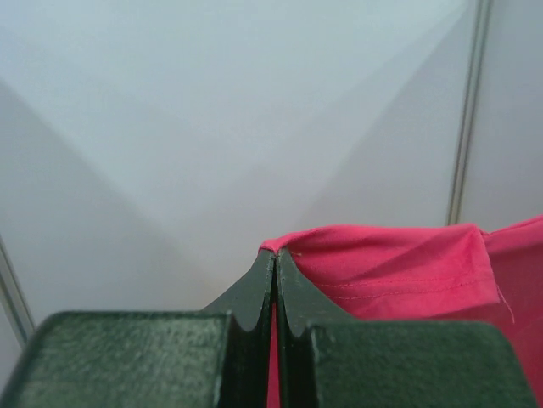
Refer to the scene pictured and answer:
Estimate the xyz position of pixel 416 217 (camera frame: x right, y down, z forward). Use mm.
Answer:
(436, 34, 1036)

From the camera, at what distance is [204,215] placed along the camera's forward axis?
780 millimetres

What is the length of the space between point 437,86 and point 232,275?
29.70 inches

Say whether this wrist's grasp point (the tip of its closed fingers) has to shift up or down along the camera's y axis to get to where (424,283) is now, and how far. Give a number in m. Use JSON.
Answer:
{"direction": "down", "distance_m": 0.020}

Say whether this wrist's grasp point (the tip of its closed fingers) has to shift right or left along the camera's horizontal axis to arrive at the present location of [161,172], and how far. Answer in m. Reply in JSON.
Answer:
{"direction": "left", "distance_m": 0.249}

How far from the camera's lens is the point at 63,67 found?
59.8 centimetres

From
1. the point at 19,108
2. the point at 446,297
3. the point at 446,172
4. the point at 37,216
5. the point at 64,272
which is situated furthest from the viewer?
the point at 446,172

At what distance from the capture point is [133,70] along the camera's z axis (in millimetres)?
638

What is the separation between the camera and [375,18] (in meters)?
0.777

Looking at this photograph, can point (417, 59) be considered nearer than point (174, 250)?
No

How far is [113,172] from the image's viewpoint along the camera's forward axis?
2.234 ft

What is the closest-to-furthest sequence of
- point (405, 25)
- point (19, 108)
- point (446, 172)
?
1. point (19, 108)
2. point (405, 25)
3. point (446, 172)

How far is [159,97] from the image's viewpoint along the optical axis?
66.8 cm

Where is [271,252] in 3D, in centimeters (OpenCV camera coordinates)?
(-0.2, 1.8, 12.9)

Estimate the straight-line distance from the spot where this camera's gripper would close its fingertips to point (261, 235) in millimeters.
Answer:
706

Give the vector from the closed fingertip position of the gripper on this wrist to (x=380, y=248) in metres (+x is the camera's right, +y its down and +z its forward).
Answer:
(0.052, 0.001, 0.015)

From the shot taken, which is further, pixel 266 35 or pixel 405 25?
pixel 405 25

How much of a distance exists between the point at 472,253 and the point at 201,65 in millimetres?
647

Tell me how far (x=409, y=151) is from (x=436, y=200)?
21.4cm

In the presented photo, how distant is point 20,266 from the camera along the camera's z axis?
673 millimetres

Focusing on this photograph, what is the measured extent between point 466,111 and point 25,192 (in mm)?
1123

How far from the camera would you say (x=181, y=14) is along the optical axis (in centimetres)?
63.7

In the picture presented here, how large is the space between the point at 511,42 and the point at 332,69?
0.480m

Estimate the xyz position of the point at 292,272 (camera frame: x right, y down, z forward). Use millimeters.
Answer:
(5, 21, 107)

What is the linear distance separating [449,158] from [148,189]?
863 mm

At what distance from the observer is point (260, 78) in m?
0.727

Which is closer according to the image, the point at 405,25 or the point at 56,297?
the point at 56,297
